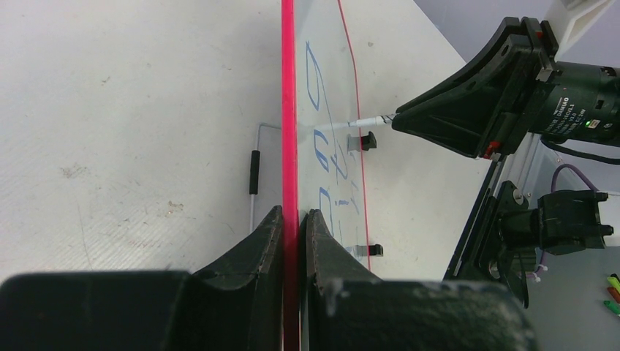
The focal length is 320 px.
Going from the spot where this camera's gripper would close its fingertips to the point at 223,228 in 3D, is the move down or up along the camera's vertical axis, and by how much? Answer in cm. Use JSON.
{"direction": "down", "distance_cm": 3.7}

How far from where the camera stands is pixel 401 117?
11.73 inches

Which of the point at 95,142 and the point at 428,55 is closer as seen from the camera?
the point at 95,142

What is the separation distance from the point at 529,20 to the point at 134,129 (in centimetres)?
37.0

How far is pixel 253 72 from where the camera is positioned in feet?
1.35

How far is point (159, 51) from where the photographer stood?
1.191ft

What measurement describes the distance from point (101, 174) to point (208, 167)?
0.341 feet

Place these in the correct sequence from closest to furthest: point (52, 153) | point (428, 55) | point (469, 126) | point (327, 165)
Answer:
point (327, 165)
point (469, 126)
point (52, 153)
point (428, 55)

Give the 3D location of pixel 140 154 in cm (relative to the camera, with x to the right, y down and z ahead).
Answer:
(-17.6, -2.6, 32.8)

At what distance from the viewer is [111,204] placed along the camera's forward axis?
30.6 centimetres

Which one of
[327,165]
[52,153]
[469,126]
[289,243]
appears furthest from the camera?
[52,153]

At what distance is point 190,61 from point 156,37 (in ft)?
0.15

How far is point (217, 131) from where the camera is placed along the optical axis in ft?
1.22

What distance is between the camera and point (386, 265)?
431mm

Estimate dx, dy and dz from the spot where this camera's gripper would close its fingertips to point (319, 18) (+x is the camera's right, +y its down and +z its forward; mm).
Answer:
(13, -126, 64)

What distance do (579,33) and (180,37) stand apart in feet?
1.25

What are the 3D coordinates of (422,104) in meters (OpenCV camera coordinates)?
(0.103, -0.068, 0.285)

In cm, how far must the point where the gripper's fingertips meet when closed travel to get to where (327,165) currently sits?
5.6

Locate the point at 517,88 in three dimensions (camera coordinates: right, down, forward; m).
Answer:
(0.152, -0.066, 0.228)

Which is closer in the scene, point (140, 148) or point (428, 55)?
point (140, 148)

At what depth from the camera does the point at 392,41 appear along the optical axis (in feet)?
1.80

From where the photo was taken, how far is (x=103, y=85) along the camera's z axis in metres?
0.33

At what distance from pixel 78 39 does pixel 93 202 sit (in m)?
0.17

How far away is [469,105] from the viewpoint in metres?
0.26

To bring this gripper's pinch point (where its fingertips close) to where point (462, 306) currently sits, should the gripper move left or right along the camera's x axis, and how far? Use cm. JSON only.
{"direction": "right", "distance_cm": 2.0}

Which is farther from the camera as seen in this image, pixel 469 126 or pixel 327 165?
pixel 469 126

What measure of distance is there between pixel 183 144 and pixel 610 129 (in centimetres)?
37.9
